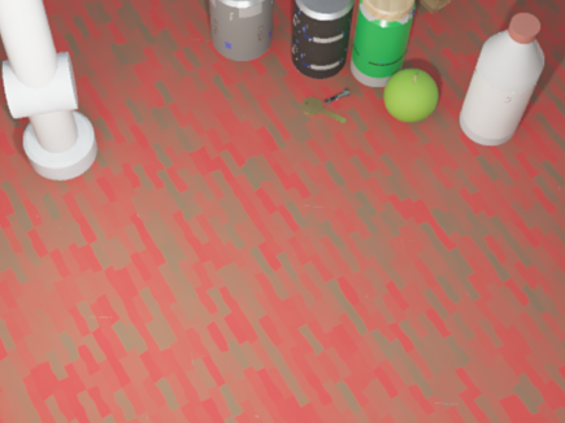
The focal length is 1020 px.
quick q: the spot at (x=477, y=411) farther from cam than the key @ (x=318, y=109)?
No.
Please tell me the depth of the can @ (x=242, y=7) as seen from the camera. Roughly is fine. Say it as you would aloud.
One hundred twelve centimetres.
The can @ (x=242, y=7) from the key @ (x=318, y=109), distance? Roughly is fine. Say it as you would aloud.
Fifteen centimetres.
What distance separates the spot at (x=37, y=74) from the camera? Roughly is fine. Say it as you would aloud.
Ninety-nine centimetres.
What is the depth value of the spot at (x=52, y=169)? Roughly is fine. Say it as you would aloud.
One hundred eleven centimetres.
